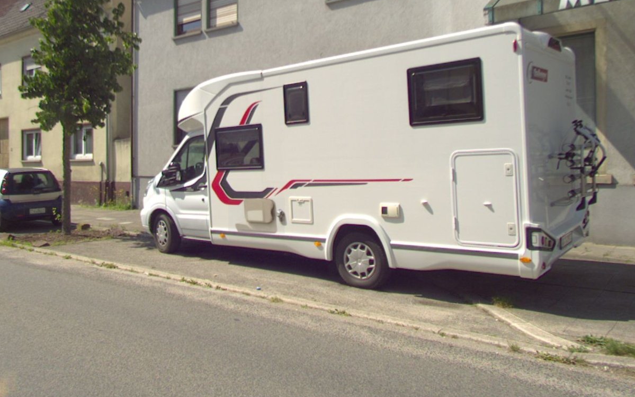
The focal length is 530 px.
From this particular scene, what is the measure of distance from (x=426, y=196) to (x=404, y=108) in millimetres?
955

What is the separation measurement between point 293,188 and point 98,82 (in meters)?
5.47

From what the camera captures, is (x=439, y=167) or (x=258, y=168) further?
(x=258, y=168)

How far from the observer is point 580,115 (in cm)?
699

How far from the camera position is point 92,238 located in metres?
11.1

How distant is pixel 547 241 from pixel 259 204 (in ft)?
11.8

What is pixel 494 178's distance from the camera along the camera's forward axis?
5.54 m

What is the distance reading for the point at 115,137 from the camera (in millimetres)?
17141

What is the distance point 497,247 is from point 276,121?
10.2ft

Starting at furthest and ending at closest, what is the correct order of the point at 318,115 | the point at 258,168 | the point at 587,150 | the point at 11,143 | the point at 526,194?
the point at 11,143 > the point at 258,168 > the point at 318,115 > the point at 587,150 > the point at 526,194

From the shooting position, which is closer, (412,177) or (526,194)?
(526,194)

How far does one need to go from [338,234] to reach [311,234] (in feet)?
1.48

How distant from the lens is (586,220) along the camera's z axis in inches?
267

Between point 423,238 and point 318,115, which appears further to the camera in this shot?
point 318,115

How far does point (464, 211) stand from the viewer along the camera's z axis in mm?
5724

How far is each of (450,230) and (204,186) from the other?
3918 millimetres

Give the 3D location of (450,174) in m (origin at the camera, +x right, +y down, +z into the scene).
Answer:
(1.37, -0.26, 5.77)

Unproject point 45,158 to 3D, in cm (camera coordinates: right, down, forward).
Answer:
(-1062, -148, 1948)

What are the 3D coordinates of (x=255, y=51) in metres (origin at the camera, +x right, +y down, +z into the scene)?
(-1.60, -3.71, 13.45)

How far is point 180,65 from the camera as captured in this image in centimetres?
1502

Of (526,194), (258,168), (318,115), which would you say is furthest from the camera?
(258,168)

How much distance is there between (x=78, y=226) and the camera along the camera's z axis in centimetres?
1311

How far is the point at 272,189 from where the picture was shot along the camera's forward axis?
7.20m
